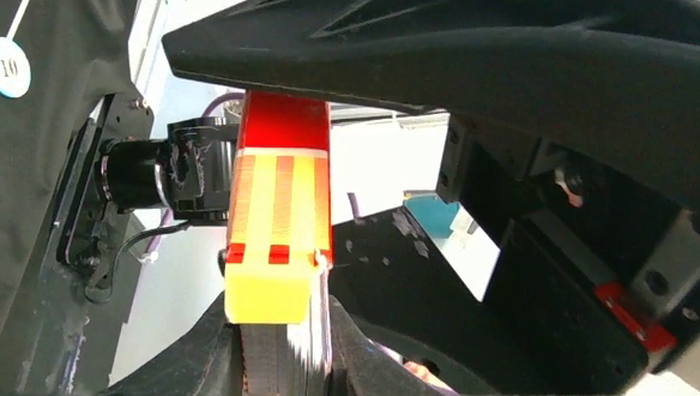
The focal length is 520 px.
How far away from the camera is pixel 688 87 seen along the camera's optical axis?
3.42 inches

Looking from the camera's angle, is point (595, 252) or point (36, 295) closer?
point (595, 252)

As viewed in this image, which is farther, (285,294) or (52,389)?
(52,389)

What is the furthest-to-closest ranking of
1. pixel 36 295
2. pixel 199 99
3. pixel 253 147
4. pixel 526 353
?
pixel 199 99 > pixel 36 295 > pixel 526 353 > pixel 253 147

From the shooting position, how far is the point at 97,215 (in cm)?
42.9

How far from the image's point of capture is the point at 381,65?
110mm

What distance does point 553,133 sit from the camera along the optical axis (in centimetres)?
10.1

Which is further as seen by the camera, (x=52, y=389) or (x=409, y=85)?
(x=52, y=389)

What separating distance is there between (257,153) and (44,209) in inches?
12.83

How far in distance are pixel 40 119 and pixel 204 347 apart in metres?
0.353

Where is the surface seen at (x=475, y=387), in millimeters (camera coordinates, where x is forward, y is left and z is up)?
(154, -37, -56)

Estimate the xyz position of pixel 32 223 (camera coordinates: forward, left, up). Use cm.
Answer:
(35.3, 23.1, -1.8)

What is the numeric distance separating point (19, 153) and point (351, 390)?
0.363m

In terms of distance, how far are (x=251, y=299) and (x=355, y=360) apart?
22 mm

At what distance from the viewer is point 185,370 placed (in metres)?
0.082

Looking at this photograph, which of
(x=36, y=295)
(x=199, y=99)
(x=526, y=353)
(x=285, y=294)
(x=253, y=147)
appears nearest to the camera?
(x=285, y=294)

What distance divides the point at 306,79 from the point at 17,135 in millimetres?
323

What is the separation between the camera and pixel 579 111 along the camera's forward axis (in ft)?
0.316

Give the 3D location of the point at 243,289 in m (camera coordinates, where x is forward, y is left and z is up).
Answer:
(0.093, 0.019, -0.017)

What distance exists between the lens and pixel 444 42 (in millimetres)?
105

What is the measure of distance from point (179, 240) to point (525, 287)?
0.499 meters

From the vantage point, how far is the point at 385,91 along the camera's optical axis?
0.111 meters

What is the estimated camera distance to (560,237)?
0.145 meters
